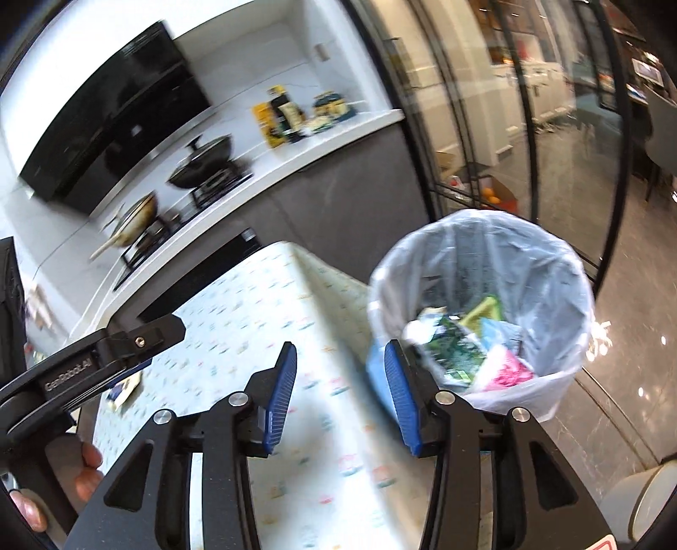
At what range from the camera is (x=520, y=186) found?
1.845 feet

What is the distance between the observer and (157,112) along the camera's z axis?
811mm

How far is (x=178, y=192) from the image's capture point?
1.12 m

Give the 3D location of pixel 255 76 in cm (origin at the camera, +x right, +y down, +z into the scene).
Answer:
(-42.0, -103.6, 94.9)

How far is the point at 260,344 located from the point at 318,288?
140mm

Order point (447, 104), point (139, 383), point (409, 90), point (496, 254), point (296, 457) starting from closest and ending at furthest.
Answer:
point (296, 457) < point (496, 254) < point (139, 383) < point (447, 104) < point (409, 90)

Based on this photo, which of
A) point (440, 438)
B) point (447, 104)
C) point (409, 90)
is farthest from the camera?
point (409, 90)

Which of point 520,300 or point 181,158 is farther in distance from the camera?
point 181,158

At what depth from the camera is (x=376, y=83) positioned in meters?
0.74

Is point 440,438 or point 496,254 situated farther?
point 496,254

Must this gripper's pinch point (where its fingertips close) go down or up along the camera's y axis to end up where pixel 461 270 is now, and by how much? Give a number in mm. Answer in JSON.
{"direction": "up", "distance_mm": 58}

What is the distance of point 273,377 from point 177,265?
88.2 cm

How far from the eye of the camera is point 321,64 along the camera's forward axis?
0.92 meters

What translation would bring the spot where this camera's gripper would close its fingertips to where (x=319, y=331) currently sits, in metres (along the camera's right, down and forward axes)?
(-0.025, 0.017, 0.171)

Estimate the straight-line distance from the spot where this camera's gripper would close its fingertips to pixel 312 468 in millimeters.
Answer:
137

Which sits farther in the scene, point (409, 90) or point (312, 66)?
point (312, 66)

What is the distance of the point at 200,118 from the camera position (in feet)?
3.06

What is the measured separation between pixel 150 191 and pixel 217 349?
1.22 meters

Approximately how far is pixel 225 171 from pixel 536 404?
1175mm

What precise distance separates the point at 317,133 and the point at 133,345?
103.6 centimetres

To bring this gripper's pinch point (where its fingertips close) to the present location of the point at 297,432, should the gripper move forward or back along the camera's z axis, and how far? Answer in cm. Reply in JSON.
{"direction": "forward", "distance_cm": 8.7}

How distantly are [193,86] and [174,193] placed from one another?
57.2 cm

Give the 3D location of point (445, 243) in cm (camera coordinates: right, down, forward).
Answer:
(14.2, -5.6, 33.4)

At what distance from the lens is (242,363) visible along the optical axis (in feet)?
1.02

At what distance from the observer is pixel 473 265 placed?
14.31 inches

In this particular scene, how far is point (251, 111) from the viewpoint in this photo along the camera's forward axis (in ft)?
3.44

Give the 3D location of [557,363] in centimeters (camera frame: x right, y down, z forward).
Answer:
(27.8, 10.1, 24.0)
